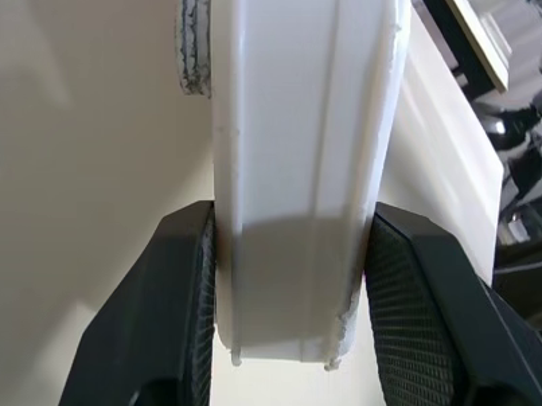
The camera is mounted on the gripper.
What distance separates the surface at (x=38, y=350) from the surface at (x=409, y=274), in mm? ~78 millimetres.
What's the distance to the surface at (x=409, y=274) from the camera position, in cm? ~7.4 centimetres.
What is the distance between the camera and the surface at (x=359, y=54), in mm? ~77 millimetres.
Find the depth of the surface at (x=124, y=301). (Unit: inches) ~2.7 inches.
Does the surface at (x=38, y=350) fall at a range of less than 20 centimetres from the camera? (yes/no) Yes.
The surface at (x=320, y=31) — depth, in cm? ~7.6 centimetres.
